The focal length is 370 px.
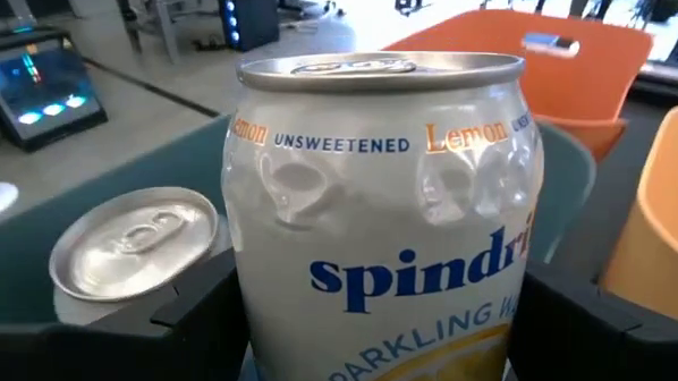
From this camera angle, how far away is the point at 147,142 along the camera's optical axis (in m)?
2.050

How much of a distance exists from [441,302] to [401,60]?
49 millimetres

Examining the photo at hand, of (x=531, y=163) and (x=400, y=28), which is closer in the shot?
(x=531, y=163)

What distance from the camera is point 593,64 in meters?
0.401

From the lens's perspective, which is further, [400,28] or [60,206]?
[400,28]

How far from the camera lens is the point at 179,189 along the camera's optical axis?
5.96 inches

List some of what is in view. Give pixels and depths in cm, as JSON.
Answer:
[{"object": "held can", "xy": [383, 214], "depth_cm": 5.3}]

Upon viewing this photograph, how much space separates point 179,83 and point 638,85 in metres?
2.777

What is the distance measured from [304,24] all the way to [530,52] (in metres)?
3.682

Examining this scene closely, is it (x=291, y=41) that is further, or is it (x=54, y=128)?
(x=291, y=41)

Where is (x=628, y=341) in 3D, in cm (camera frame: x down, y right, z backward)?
(2.4, 4.6, -5.7)

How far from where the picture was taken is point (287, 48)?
322.3 cm

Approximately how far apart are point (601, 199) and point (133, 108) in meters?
2.652

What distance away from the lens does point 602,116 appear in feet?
1.307

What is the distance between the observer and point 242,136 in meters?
0.061

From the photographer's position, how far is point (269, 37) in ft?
10.824

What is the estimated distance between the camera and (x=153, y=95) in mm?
2529

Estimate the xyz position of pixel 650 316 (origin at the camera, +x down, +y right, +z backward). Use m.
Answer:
(0.022, 0.054, -0.063)
